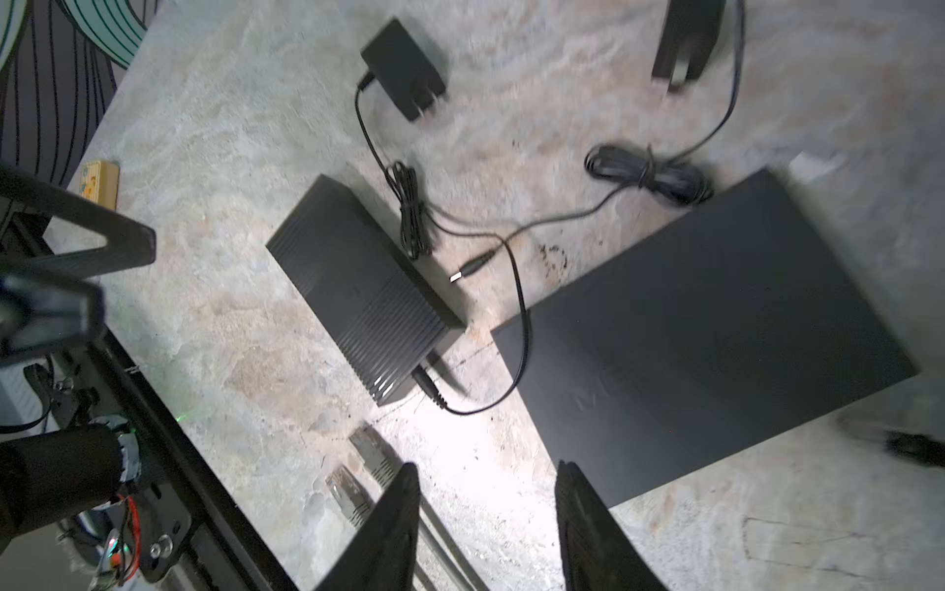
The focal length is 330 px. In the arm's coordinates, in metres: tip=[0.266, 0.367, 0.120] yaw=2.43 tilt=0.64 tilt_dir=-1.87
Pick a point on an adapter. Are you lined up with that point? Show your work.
Adapter: pixel (401, 68)
Going straight down, the gripper lands at: (530, 409)
Gap right in the image ≈ -0.081 m
Gap up in the image ≈ 0.202 m
Image right, in the arm's axes = (cos(yaw), sin(yaw)) = (cos(2.43), sin(2.43)) = (-0.757, 0.653)
Image up, in the arm's axes = (-sin(yaw), cos(yaw)) = (-0.653, -0.757)
Move = gap right * image right + gap up * image up = -0.081 * (-0.757, 0.653) + 0.202 * (-0.653, -0.757) = (-0.071, -0.206) m
New position = tip + move = (0.266, 0.367) + (-0.071, -0.206) = (0.195, 0.161) m
Length of the move = sqrt((-0.071)^2 + (-0.206)^2) = 0.218 m
Lined up (within 0.02 m)? 0.218 >= 0.02, so no
